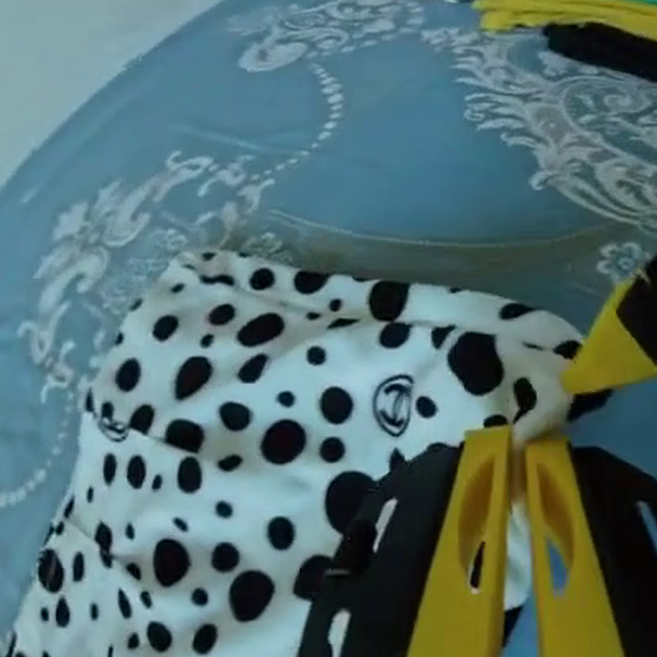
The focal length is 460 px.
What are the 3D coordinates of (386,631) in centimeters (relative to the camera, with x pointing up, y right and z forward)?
(-4.9, 0.6, 6.5)

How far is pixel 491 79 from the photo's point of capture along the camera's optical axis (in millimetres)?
458

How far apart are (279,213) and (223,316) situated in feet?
0.43

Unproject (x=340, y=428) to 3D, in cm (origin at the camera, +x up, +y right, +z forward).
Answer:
(-5.9, 0.6, 27.7)

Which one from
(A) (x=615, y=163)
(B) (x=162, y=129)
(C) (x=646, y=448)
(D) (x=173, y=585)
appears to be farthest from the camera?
(B) (x=162, y=129)

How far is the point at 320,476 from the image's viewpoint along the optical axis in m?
0.27

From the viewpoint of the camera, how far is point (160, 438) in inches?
12.21

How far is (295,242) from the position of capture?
40.3 centimetres

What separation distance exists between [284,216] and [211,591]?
303 mm

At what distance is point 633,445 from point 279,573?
22.9 cm

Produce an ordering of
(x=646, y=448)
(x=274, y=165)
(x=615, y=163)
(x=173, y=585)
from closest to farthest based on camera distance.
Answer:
1. (x=646, y=448)
2. (x=173, y=585)
3. (x=615, y=163)
4. (x=274, y=165)

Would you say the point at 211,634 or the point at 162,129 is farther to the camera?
the point at 162,129

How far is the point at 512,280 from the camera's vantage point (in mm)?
314

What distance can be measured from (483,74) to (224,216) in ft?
0.99

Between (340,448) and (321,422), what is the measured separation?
2.0cm

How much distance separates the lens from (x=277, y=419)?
11.51 inches

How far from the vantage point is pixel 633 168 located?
338mm

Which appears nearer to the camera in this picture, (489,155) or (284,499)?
(284,499)

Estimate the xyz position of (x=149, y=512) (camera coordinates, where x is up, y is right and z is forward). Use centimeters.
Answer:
(-11.1, -12.7, 29.5)

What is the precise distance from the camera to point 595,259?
302 mm

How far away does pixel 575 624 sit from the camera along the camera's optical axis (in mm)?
55

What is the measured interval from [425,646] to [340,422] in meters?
0.22

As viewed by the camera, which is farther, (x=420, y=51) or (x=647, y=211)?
(x=420, y=51)
